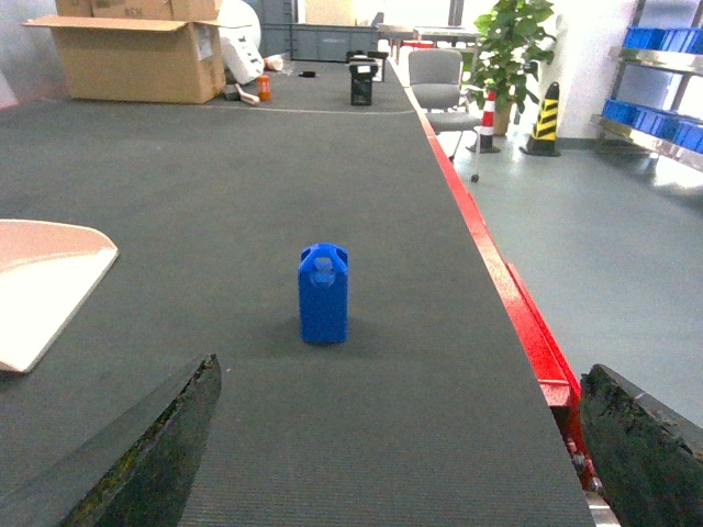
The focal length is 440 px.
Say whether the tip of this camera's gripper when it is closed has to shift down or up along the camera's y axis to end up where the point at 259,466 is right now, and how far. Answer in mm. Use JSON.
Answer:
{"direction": "down", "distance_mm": 120}

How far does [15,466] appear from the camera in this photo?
31.0cm

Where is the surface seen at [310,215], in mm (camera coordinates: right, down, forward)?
(-84, -88, 721)

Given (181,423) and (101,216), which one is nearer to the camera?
(181,423)

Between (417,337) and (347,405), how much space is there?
11.4cm

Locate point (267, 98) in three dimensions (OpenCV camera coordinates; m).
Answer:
(-0.339, -0.616, 1.577)

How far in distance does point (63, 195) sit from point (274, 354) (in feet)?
1.93

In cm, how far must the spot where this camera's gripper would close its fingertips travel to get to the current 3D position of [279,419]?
28.0

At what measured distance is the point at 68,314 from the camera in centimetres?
45.3

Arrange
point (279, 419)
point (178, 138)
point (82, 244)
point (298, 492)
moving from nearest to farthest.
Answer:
point (298, 492) → point (279, 419) → point (82, 244) → point (178, 138)

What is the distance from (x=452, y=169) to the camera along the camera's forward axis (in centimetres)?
95.9

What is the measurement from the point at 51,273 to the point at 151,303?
0.15m

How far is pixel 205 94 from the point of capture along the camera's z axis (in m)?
1.50

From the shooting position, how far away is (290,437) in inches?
13.32

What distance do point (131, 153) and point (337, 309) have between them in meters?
0.81

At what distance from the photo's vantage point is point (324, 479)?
0.31 meters

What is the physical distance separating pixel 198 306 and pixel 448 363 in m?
0.27

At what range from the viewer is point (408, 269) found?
57.1cm

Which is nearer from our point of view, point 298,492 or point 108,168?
point 298,492

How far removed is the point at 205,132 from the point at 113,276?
73.2 cm

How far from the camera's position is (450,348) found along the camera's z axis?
435mm

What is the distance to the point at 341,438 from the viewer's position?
339mm

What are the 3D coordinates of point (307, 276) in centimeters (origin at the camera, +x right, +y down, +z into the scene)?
(-4.9, 0.6, 39.5)

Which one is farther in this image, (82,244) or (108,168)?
(108,168)

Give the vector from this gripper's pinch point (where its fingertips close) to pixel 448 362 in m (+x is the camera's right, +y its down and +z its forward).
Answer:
(0.073, 0.066, 0.316)

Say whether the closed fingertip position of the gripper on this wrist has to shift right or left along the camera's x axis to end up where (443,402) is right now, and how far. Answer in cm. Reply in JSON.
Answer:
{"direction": "right", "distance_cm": 6.0}

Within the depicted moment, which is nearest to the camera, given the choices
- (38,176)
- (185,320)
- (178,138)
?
(185,320)
